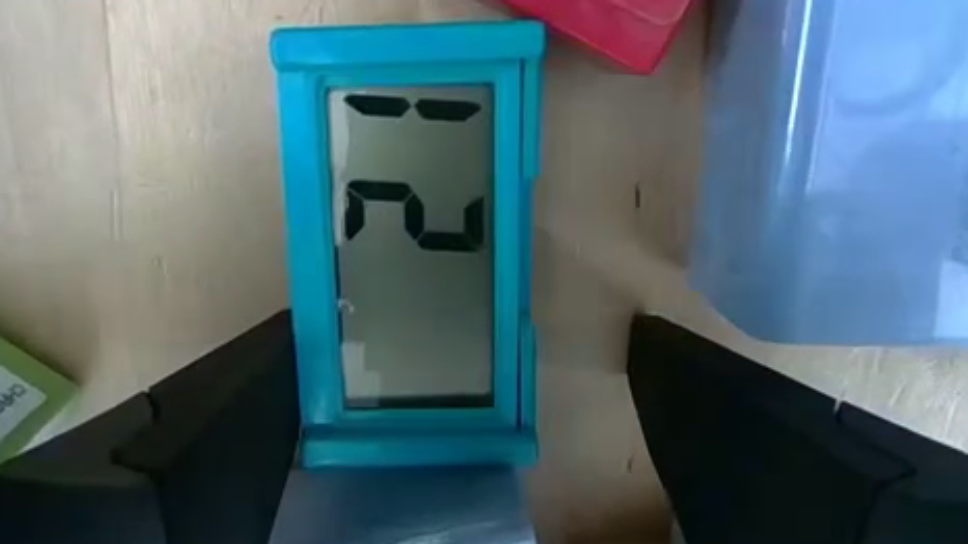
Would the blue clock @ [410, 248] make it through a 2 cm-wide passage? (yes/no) No.
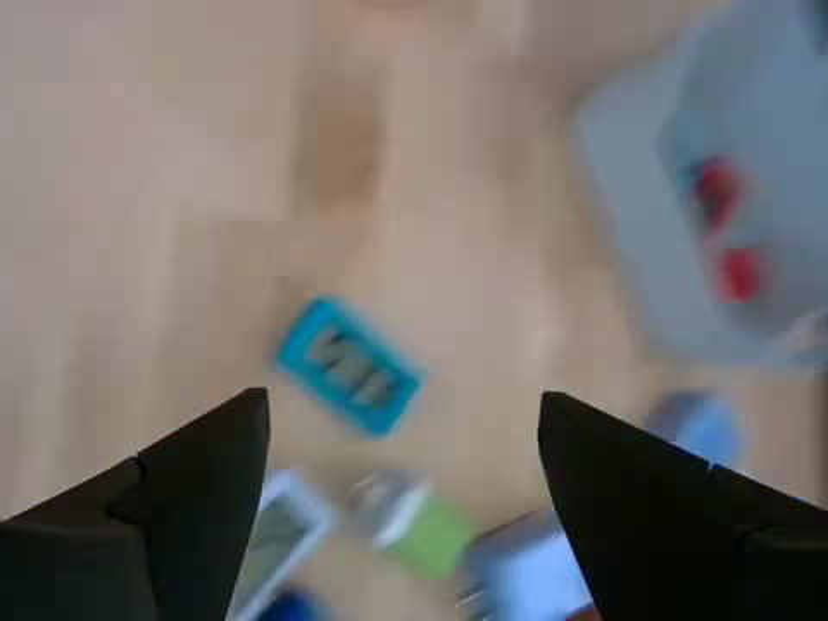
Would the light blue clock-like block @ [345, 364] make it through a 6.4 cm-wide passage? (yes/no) Yes.
